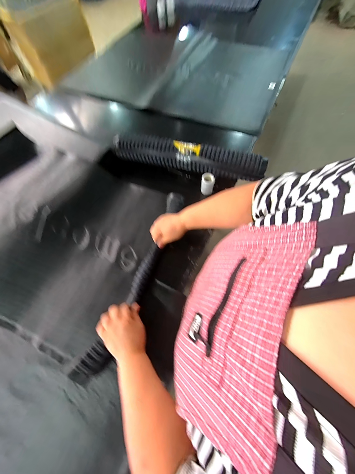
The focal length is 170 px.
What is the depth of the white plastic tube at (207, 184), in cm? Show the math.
Edges: (209, 172), (206, 196)
Actual span ≈ 8.8 cm
Span in the image = √((209 - 206)² + (196 - 172)²) = 24 px
Distance from the camera = focal length × actual span / span in the image = 170 × 8.8 / 24 = 62.3 cm
